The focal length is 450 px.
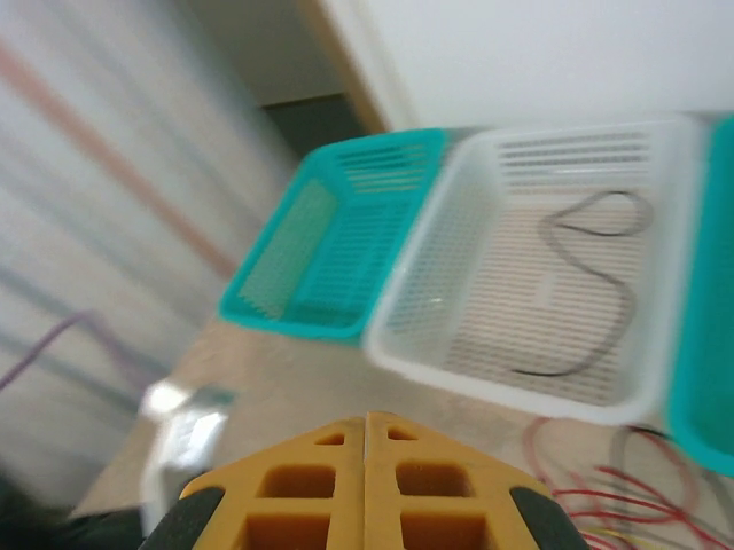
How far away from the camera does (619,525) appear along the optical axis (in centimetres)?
36.7

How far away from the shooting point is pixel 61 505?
28.44 inches

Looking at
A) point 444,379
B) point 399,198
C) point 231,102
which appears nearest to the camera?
point 444,379

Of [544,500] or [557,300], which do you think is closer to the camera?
[544,500]

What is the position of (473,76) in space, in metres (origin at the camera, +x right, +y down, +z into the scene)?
(0.161, -0.291, 0.667)

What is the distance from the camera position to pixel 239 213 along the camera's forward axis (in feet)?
2.98

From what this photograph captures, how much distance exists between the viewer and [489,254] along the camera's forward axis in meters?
0.59

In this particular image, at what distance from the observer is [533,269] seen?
545 mm

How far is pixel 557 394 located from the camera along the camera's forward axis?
446 millimetres

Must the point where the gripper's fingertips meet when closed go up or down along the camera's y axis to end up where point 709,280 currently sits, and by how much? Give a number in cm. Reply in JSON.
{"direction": "up", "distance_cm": 2.8}

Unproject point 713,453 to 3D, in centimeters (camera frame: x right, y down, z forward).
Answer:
(22.1, 11.4, 28.3)

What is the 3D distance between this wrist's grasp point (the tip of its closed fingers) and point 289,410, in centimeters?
53.5

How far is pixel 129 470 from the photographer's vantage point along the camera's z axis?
66.9cm

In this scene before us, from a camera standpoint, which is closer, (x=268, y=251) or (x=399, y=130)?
(x=268, y=251)

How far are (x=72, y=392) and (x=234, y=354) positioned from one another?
265 millimetres

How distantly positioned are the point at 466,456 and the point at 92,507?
78.6 cm

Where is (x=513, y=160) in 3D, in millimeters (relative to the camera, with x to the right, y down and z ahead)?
(195, -146, 589)

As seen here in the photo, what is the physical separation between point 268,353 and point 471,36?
53.7 centimetres

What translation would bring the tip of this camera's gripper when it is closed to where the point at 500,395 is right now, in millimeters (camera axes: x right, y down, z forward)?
(112, 68, 277)

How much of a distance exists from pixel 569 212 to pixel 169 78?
2.209ft

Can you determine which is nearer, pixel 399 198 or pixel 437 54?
pixel 437 54

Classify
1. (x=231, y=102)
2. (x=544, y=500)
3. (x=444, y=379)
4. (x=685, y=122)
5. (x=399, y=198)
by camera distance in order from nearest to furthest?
(x=544, y=500) → (x=444, y=379) → (x=685, y=122) → (x=399, y=198) → (x=231, y=102)

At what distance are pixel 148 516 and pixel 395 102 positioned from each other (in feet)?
2.33

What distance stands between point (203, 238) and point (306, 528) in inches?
33.68

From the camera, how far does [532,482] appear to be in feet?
0.21

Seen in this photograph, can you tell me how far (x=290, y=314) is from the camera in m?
0.70

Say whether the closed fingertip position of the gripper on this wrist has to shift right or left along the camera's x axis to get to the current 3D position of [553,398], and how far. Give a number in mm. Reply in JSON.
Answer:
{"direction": "right", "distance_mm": 147}
